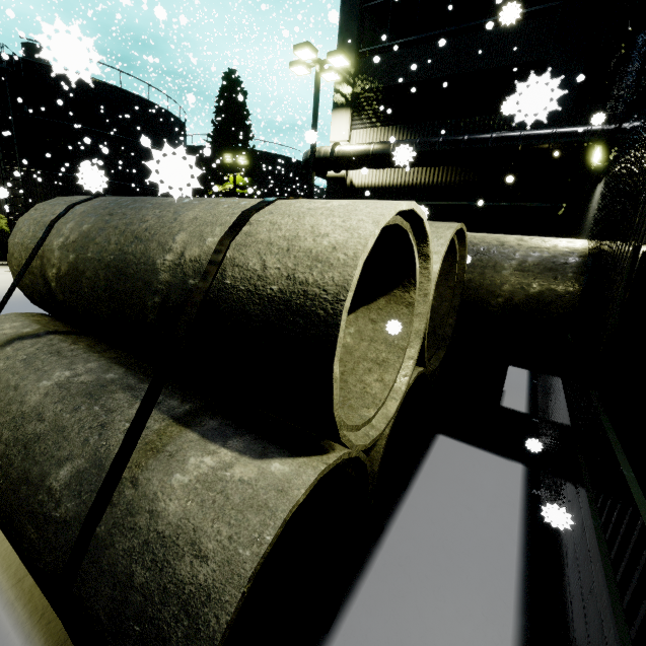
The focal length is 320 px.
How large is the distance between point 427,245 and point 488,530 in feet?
12.0

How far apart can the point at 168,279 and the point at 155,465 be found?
4.73 feet

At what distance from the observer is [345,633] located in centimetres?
290

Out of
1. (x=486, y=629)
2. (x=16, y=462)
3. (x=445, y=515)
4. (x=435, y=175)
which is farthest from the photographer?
(x=435, y=175)

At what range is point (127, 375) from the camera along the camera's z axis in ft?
10.4

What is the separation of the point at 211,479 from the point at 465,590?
3.08 meters

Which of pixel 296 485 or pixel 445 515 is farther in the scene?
pixel 445 515

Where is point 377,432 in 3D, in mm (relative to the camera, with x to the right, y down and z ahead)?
(508, 1008, 2991)

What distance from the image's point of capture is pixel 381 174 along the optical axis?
14.0 metres

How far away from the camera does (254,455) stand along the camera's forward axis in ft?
7.21

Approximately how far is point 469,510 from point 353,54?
1651 centimetres

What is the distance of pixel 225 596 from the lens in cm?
160

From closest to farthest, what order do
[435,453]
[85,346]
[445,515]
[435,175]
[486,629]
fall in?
[486,629], [85,346], [445,515], [435,453], [435,175]

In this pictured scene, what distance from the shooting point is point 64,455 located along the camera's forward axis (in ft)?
8.12

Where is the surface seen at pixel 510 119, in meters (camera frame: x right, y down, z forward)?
(6.52, -7.08, 11.24)

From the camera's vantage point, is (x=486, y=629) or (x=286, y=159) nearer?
(x=486, y=629)

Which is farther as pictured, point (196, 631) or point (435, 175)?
point (435, 175)

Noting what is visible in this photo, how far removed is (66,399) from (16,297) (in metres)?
15.5

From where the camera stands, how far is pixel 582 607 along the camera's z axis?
2278mm

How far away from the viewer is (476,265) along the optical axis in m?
5.44

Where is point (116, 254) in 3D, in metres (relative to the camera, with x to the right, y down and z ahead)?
(-2.03, -0.68, 3.19)

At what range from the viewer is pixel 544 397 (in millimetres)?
6792

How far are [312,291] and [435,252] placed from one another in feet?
7.52
